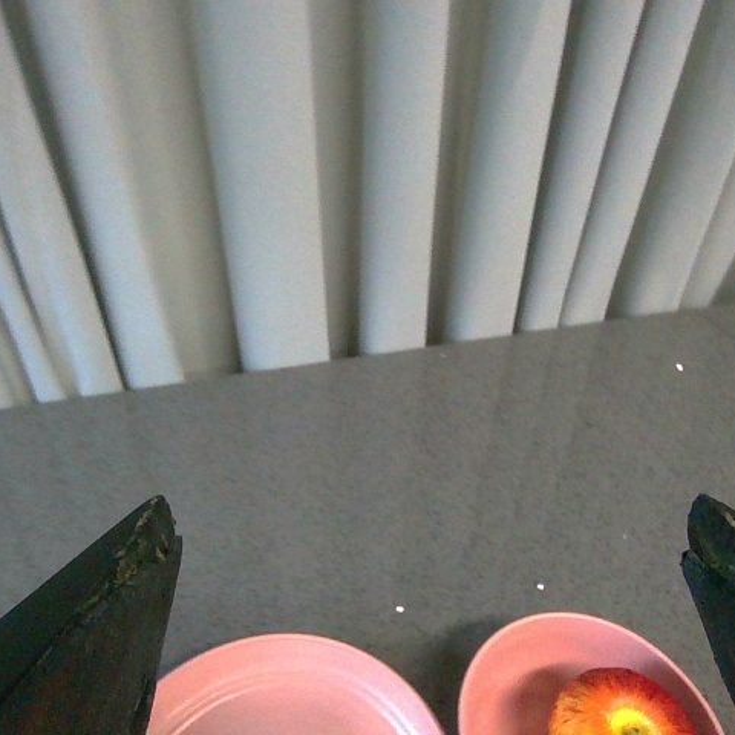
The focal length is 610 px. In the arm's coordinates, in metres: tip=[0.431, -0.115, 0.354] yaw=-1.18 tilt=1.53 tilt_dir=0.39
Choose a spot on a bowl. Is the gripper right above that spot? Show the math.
Bowl: at (529, 674)
Where the gripper would land: below the picture
Error right in the picture ≈ 0.099 m
Error up in the picture ≈ 0.130 m
Picture right, in the arm's axes = (cos(yaw), sin(yaw)) = (cos(-1.18), sin(-1.18)) = (0.381, -0.925)
Picture up, in the arm's axes = (-sin(yaw), cos(yaw)) = (0.925, 0.381)
Move = error right · picture right + error up · picture up = 0.099 · (0.381, -0.925) + 0.130 · (0.925, 0.381) = (0.158, -0.042) m
New position = tip + move = (0.431, -0.115) + (0.158, -0.042) = (0.589, -0.157) m
Length of the move = √(0.158² + (-0.042)²) = 0.163 m
Lined up (within 0.02 m)? 0.163 ≥ 0.02, so no
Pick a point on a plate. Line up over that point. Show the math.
Plate: at (285, 689)
Where the gripper would land: below the picture
Error right in the picture ≈ -0.043 m
Error up in the picture ≈ 0.130 m
Picture right, in the arm's axes = (cos(yaw), sin(yaw)) = (cos(-1.18), sin(-1.18)) = (0.381, -0.925)
Picture up, in the arm's axes = (-sin(yaw), cos(yaw)) = (0.925, 0.381)
Move = error right · picture right + error up · picture up = -0.043 · (0.381, -0.925) + 0.130 · (0.925, 0.381) = (0.104, 0.089) m
New position = tip + move = (0.431, -0.115) + (0.104, 0.089) = (0.535, -0.026) m
Length of the move = √(0.104² + 0.089²) = 0.137 m
Lined up already (within 0.02 m)? 0.137 ≥ 0.02, so no
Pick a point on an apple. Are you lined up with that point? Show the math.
Apple: at (625, 708)
Where the gripper would land: below the picture
Error right in the picture ≈ 0.137 m
Error up in the picture ≈ 0.097 m
Picture right, in the arm's axes = (cos(yaw), sin(yaw)) = (cos(-1.18), sin(-1.18)) = (0.381, -0.925)
Picture up, in the arm's axes = (-sin(yaw), cos(yaw)) = (0.925, 0.381)
Move = error right · picture right + error up · picture up = 0.137 · (0.381, -0.925) + 0.097 · (0.925, 0.381) = (0.142, -0.090) m
New position = tip + move = (0.431, -0.115) + (0.142, -0.090) = (0.573, -0.205) m
Length of the move = √(0.142² + (-0.090)²) = 0.168 m
Lined up (within 0.02 m)? 0.168 ≥ 0.02, so no
